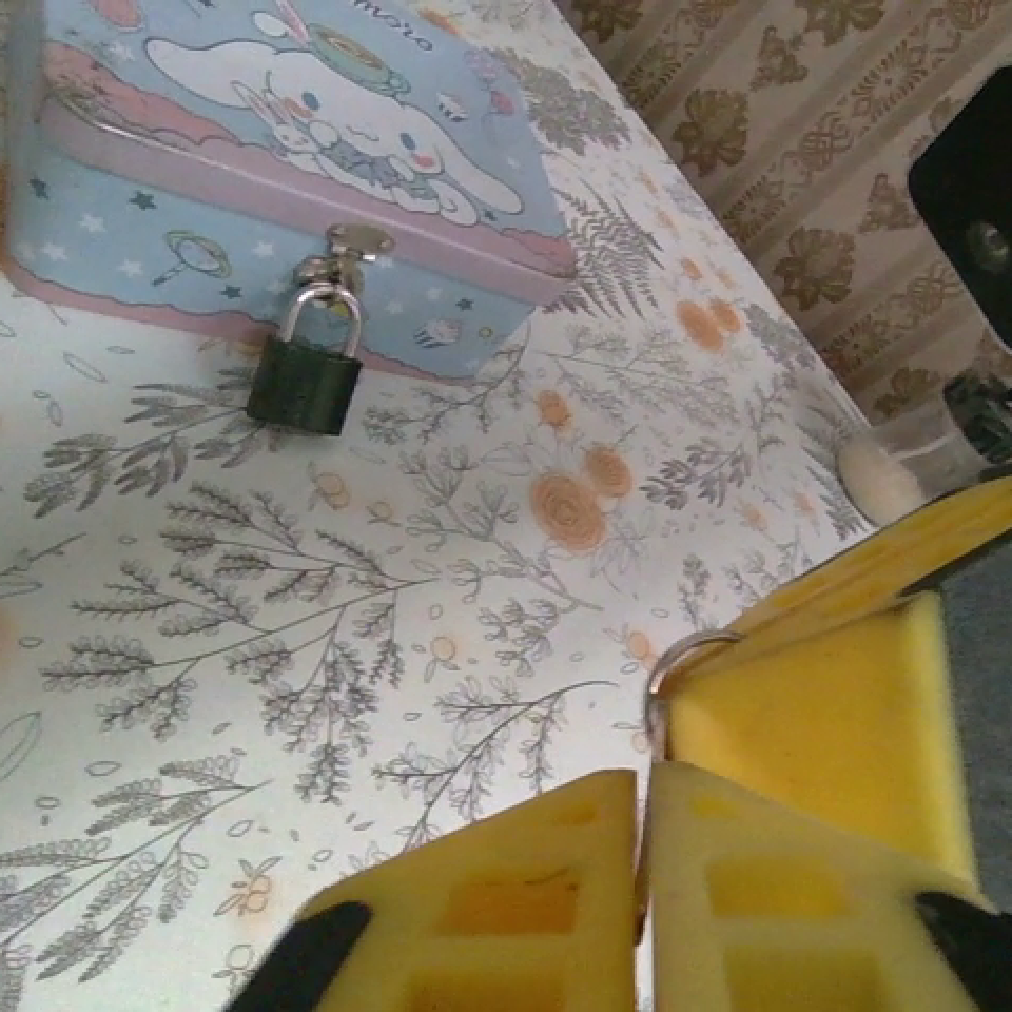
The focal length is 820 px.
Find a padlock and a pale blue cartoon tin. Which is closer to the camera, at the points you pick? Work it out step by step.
Padlock: at (306, 380), depth ~ 27.6 cm
Pale blue cartoon tin: at (192, 142), depth ~ 22.0 cm
Depths: 22.0 < 27.6
Answer: pale blue cartoon tin
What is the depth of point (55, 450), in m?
0.232
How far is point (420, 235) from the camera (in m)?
0.268
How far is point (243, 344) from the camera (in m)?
0.292
